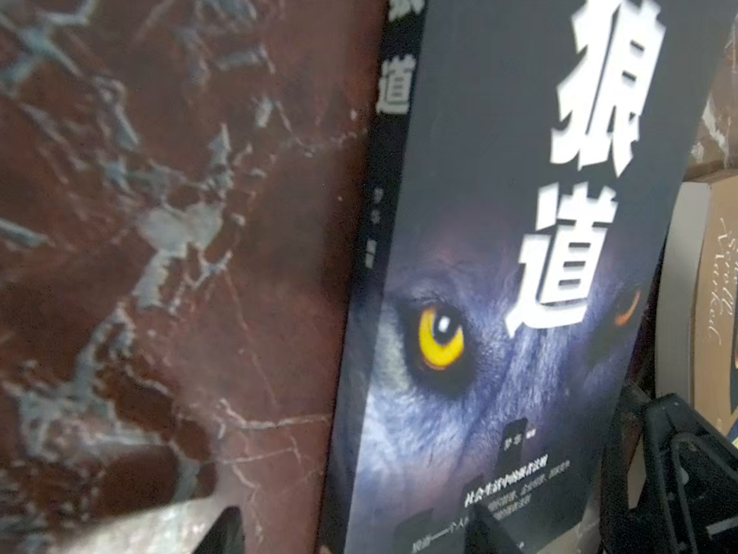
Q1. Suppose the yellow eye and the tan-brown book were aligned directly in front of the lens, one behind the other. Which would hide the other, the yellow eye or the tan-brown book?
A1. the yellow eye

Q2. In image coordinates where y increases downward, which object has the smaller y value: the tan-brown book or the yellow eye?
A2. the tan-brown book

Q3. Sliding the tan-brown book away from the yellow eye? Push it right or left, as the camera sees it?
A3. right

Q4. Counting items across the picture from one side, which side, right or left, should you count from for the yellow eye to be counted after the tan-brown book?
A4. right

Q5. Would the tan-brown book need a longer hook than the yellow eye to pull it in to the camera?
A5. yes

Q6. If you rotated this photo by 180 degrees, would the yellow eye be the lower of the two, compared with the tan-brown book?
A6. no

